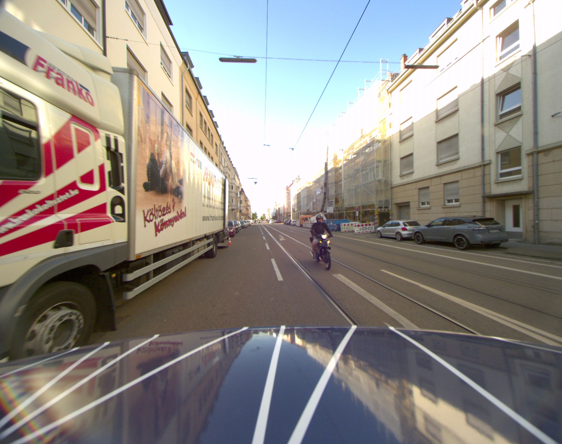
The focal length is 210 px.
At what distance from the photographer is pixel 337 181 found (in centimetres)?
3186

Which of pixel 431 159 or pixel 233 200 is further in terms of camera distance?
pixel 233 200

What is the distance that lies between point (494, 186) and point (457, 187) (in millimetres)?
2449

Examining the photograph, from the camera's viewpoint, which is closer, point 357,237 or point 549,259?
point 549,259

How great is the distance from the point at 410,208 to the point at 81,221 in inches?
889

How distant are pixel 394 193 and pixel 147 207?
22133mm

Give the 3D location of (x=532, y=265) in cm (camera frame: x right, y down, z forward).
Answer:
(880, 153, 726)

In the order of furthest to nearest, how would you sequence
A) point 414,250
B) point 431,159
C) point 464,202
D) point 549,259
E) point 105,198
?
point 431,159 → point 464,202 → point 414,250 → point 549,259 → point 105,198

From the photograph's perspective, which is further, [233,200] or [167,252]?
[233,200]

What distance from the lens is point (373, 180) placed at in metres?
21.5

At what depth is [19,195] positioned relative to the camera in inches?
81.0

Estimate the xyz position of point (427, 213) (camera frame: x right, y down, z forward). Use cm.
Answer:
(1184, -69, 1680)

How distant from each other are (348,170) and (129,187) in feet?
89.7

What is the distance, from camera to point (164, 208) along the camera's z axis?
4.35 meters

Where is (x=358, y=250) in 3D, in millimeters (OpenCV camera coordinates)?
(4093, 1474, 11040)

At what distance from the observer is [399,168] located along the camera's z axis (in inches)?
793

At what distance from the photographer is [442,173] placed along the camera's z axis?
15.4 metres

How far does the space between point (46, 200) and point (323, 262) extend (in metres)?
6.06

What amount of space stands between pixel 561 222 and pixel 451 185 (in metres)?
6.15

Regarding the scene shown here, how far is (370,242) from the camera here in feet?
48.3

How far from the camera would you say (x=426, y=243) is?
13.6m

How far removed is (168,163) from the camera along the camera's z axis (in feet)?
14.8

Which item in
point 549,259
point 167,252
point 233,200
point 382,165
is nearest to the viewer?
point 167,252
